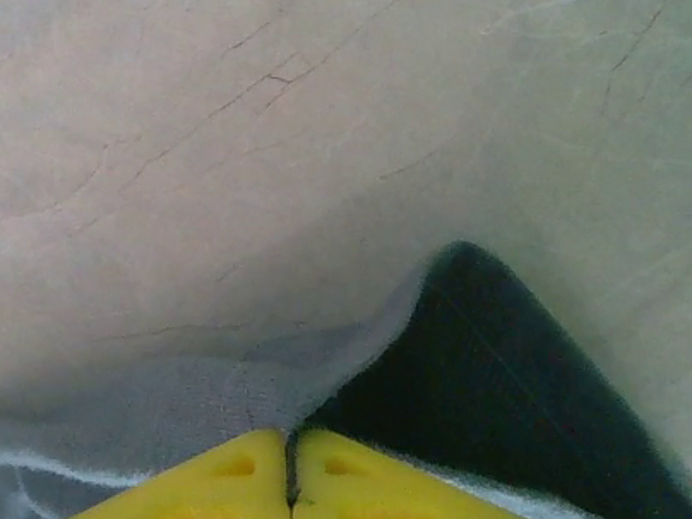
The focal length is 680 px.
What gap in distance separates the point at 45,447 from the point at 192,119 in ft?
0.41

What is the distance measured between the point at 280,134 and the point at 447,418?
0.252 ft

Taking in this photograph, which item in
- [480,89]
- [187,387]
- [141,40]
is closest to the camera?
[480,89]

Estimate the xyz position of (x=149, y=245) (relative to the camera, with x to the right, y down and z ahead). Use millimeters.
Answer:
(-53, -4, 178)

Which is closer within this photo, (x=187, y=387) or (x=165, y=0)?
(x=165, y=0)

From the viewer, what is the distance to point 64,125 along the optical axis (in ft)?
0.56

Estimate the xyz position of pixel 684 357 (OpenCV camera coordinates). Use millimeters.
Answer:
(66, 19, 140)

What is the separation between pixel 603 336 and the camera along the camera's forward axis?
144 mm

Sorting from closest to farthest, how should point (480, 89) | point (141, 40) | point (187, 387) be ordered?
point (480, 89) < point (141, 40) < point (187, 387)

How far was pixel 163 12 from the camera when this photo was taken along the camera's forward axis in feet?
0.48

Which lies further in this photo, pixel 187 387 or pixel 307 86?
pixel 187 387

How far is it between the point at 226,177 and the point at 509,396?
0.08 m

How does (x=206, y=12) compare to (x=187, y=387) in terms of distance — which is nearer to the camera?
(x=206, y=12)

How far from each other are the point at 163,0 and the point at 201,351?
9.4cm

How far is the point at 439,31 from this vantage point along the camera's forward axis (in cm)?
13.0

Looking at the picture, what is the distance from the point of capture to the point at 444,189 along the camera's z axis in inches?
5.62

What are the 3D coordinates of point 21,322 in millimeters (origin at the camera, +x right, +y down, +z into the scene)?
(-105, 21, 211)

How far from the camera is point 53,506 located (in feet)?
0.74

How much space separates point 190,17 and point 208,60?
10 millimetres

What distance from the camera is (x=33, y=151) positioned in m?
0.18

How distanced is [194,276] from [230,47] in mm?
62

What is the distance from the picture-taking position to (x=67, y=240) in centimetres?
18.8

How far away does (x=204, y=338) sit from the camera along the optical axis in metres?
0.18
